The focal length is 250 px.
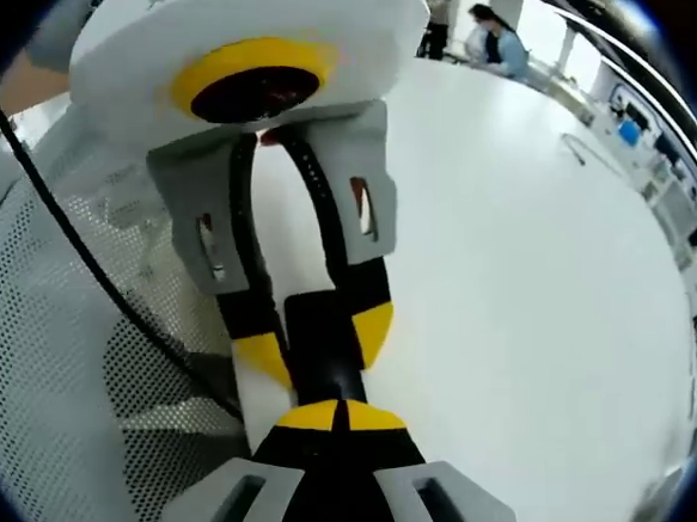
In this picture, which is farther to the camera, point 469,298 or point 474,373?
point 469,298

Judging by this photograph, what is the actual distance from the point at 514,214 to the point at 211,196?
10.05 inches

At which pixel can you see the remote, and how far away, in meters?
(323,370), 0.120 meters

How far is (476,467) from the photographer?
4.08 inches

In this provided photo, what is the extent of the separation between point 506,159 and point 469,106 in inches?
6.19

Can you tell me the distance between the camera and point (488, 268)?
17.8cm

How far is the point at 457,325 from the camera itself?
154mm

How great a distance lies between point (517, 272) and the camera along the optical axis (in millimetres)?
178

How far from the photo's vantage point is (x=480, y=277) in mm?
173

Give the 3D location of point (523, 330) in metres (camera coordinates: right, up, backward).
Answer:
(0.132, -0.049, -0.152)

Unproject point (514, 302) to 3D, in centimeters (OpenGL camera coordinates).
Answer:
(12.9, -3.0, -16.4)

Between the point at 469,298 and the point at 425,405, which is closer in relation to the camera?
the point at 425,405

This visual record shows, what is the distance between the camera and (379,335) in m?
0.114

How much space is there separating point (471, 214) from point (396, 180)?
7.4 cm

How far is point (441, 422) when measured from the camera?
12.2cm

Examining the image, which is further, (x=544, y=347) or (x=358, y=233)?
(x=544, y=347)

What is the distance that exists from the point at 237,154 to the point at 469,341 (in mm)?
164

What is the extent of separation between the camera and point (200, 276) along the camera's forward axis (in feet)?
0.273
